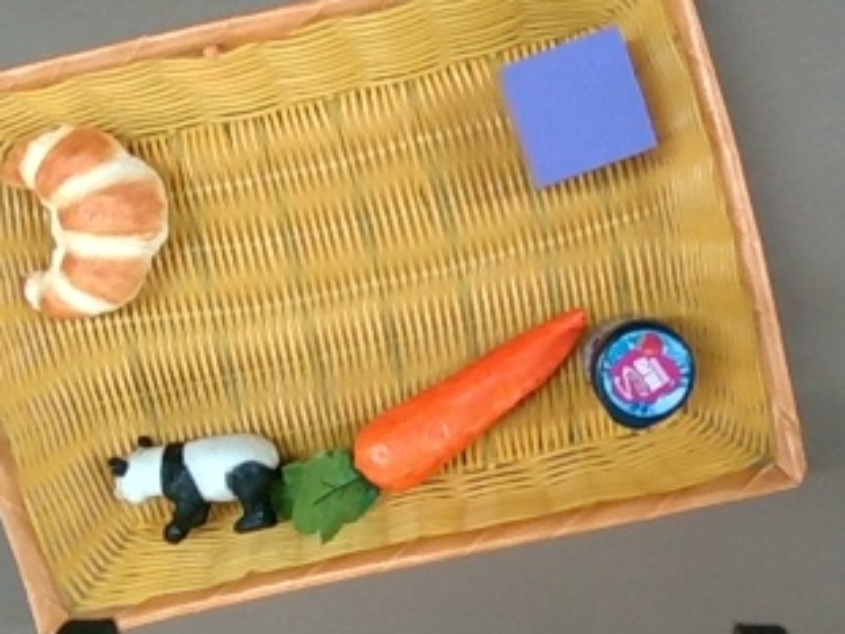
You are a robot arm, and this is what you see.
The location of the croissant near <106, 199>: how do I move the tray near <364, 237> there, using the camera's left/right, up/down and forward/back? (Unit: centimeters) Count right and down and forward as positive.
(-12.3, -1.7, -4.8)

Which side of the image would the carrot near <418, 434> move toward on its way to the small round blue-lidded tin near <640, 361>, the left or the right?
right

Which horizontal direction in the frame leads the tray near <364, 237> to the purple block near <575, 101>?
right

